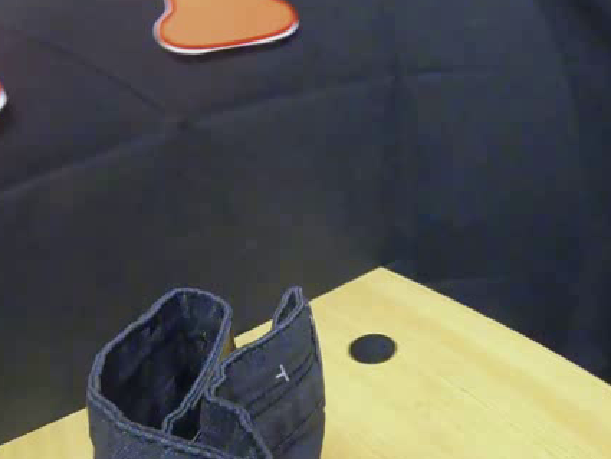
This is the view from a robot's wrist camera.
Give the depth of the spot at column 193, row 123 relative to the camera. About 437 millimetres.
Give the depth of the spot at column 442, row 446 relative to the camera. About 347 millimetres.
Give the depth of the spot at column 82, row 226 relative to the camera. About 399 millimetres.
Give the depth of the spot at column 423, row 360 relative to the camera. About 476 millimetres.
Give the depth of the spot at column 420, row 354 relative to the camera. About 485 millimetres.
